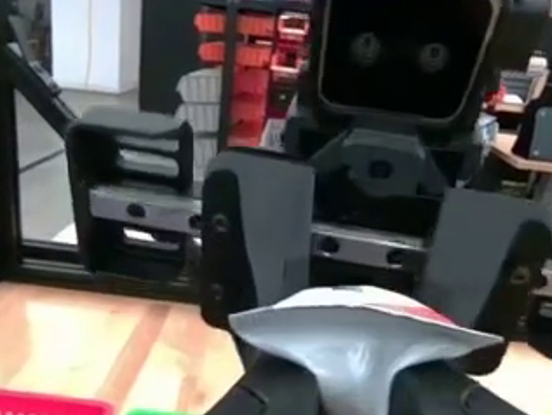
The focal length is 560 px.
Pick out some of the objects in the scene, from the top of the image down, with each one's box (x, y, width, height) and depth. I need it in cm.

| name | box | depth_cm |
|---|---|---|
| orange storage bin | [199, 42, 73, 26] | 240.0 |
| black plastic part | [64, 106, 129, 175] | 16.3 |
| black plastic part | [414, 188, 138, 187] | 14.2 |

